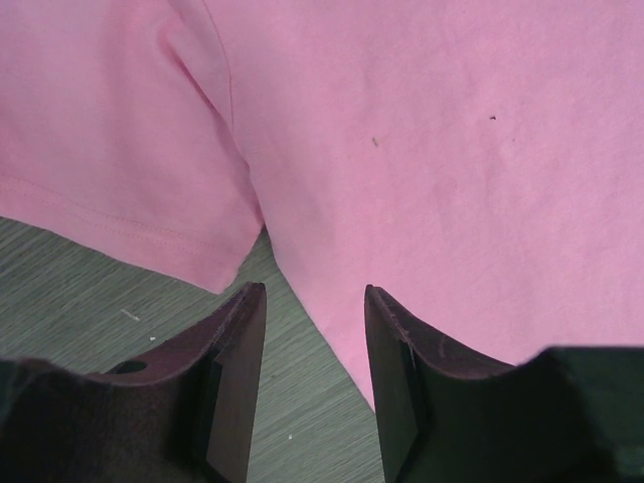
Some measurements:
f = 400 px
In the direction the gripper is pointing, how far off is the sleeve seen at x=122, y=161? In inches, please. Answer in a sentence.
=> Moving straight along its axis, the tool tip reaches the level of the sleeve seen at x=122, y=161 after 2.8in.
Do you need to move left to be aligned with the sleeve seen at x=122, y=161? True or false?
=> true
